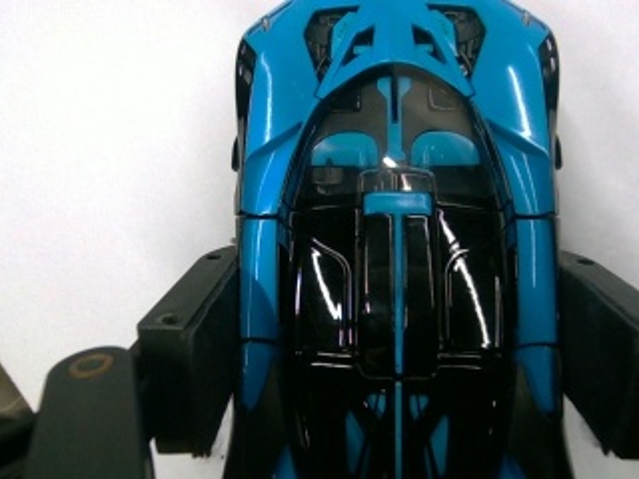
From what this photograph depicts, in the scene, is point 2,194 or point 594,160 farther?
point 2,194

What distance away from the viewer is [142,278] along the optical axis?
147 millimetres

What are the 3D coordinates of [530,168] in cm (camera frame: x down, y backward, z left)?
(-1.3, -7.6, -3.8)

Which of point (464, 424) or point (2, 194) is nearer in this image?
point (464, 424)

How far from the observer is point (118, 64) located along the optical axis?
150 mm

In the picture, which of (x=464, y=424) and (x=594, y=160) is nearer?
(x=464, y=424)

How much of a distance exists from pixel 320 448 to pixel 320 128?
59 millimetres

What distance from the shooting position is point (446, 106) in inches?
3.14

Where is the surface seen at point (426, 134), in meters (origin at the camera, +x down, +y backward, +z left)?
(-0.019, -0.079, -0.020)

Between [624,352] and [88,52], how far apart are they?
0.561 feet

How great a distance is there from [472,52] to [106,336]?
138 millimetres

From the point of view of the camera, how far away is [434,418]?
0.244 ft

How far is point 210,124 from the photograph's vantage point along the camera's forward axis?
0.478 feet

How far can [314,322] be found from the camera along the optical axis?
0.080 metres

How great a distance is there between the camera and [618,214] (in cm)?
12.5

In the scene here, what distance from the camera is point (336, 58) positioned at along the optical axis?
83mm

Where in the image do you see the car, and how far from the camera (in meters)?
(396,230), 0.077 meters
